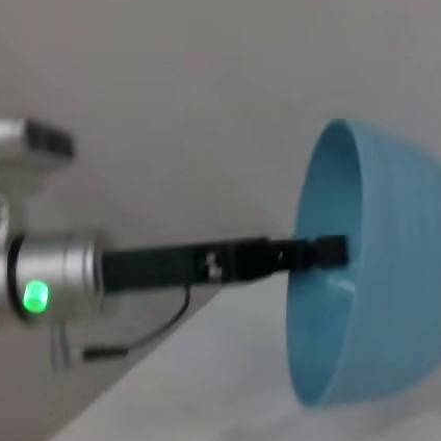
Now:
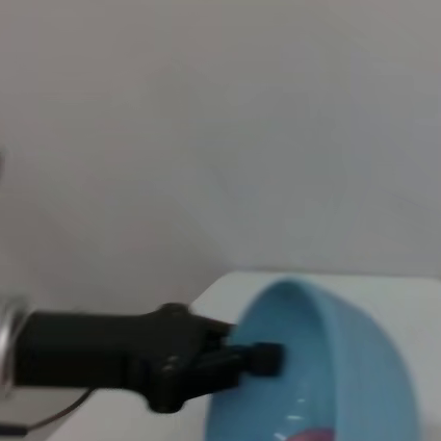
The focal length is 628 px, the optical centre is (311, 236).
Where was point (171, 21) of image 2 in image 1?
out of view
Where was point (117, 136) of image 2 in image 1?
[183, 86]
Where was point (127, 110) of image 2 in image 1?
[195, 59]
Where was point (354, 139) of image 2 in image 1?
[434, 92]
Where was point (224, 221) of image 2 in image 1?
[288, 177]
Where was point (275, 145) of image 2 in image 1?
[347, 97]
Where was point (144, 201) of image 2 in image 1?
[207, 154]
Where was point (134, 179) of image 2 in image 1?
[199, 131]
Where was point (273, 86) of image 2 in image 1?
[349, 34]
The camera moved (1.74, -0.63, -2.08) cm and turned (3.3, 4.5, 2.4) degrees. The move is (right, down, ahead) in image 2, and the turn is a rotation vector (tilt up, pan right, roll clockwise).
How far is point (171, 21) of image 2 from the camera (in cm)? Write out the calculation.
Match in image 1: out of view, so can't triangulate
Estimated depth ≈ 56.7 cm
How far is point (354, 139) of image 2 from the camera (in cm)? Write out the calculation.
Match in image 1: (434, 92)
Lens distortion: small
Corrected for the turn = (434, 92) rotated by (-3.3, -4.5, -2.4) degrees = (377, 127)
Shift in x = 377 - 354 = 23 px
Pixels from centre = 377 - 311 = 66 px
Depth = (focal length · move right - pixels from centre · move ahead) / shift = (628 · 1.74 - 66 · (-2.08)) / 23 = (1092.72 - (-137.28)) / 23 = 1230 / 23 = 53.5 cm
